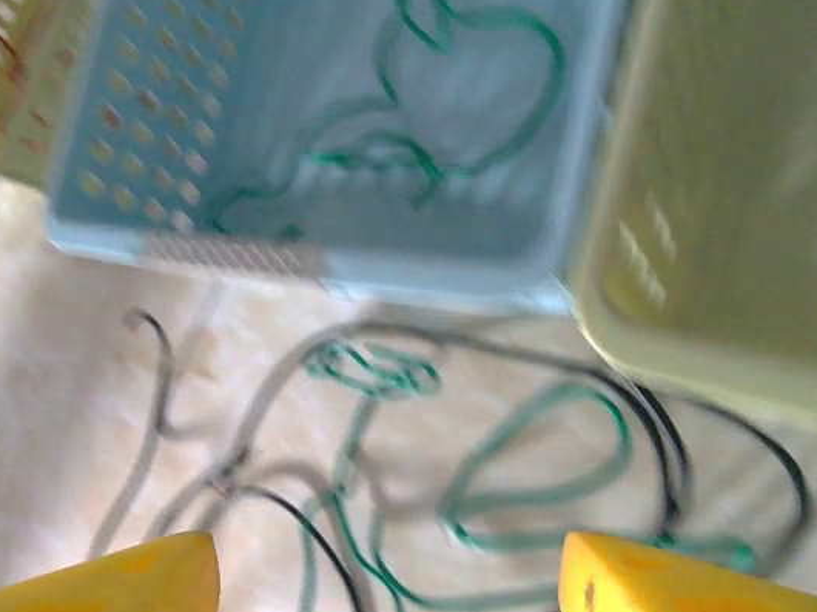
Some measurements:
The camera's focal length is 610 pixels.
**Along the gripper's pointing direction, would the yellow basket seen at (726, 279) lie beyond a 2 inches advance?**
yes

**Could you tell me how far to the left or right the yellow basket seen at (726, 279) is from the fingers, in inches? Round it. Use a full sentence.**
The left/right displacement of the yellow basket seen at (726, 279) relative to the tool tip is 4 inches right.

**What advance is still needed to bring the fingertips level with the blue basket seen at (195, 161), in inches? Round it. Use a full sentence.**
Depth-wise, along the approach, the blue basket seen at (195, 161) lies in front of the fingers by 9 inches.

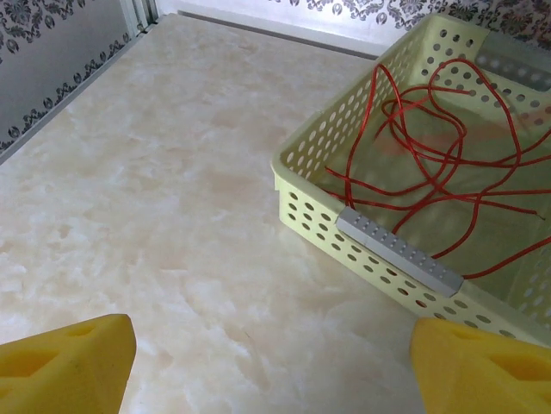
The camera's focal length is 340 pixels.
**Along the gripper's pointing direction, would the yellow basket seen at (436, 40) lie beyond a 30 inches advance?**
no

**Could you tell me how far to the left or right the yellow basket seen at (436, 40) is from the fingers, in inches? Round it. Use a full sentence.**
The left/right displacement of the yellow basket seen at (436, 40) relative to the tool tip is 7 inches right.

